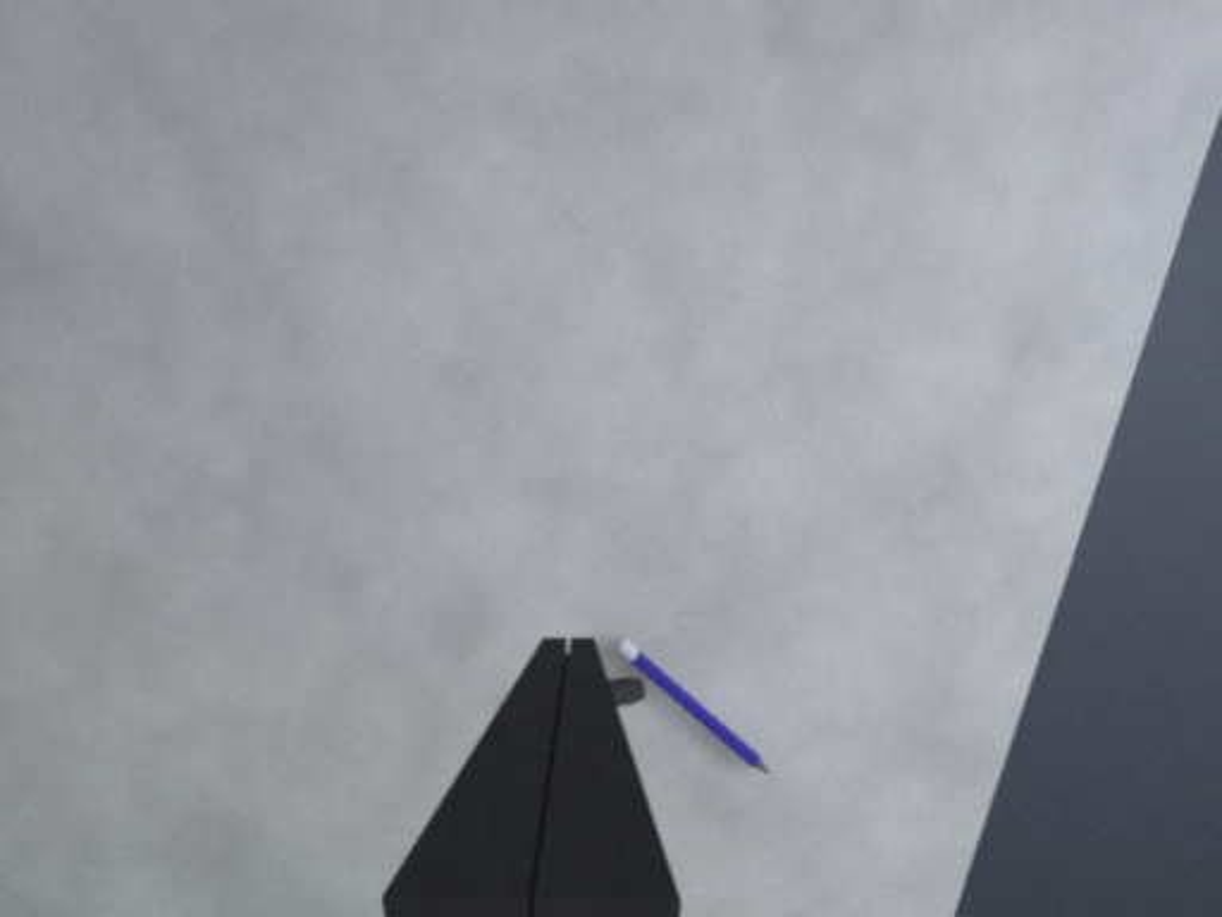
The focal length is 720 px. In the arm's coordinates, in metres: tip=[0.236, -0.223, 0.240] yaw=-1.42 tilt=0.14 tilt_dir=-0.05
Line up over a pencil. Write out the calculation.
Pencil: pixel (688, 703)
Where the gripper would land: (584, 458)
Offset right in the image ≈ 0.052 m
Offset up in the image ≈ -0.123 m
Image right, in the arm's axes = (cos(yaw), sin(yaw)) = (cos(-1.42), sin(-1.42)) = (0.150, -0.989)
Image up, in the arm's axes = (-sin(yaw), cos(yaw)) = (0.989, 0.150)
Move = offset right * image right + offset up * image up = 0.052 * (0.150, -0.989) + (-0.123) * (0.989, 0.150) = (-0.114, -0.070) m
New position = tip + move = (0.236, -0.223) + (-0.114, -0.070) = (0.122, -0.293) m
Length of the move = sqrt((-0.114)^2 + (-0.070)^2) = 0.134 m
Lined up already (within 0.02 m)? 0.134 >= 0.02, so no
